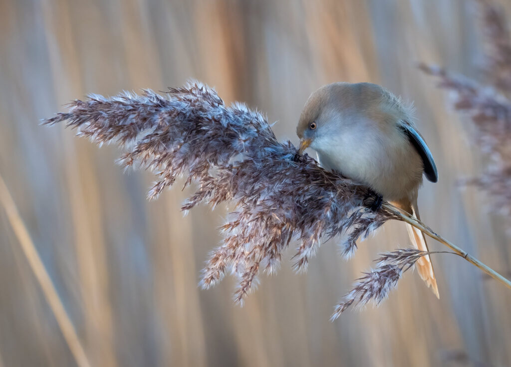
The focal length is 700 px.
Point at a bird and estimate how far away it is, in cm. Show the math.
Pixel: (371, 148)
Edge pixels: (325, 86), (439, 297)
Apparent size = √((439 − 325)² + (297 − 86)²) = 240 px
True size ≈ 11.8 cm
Depth = focal length × true size ÷ apparent size = 700 × 11.8 ÷ 240 = 34.4 cm
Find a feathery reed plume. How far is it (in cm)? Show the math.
Pixel: (233, 175)
Edge pixels: (75, 101), (356, 244)
Apparent size = √((356 − 75)² + (244 − 101)²) = 315 px
True size ≈ 12.6 cm
Depth = focal length × true size ÷ apparent size = 700 × 12.6 ÷ 315 = 28.0 cm
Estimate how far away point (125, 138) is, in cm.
27.0
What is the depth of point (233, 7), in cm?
42.4
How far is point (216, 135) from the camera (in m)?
0.28
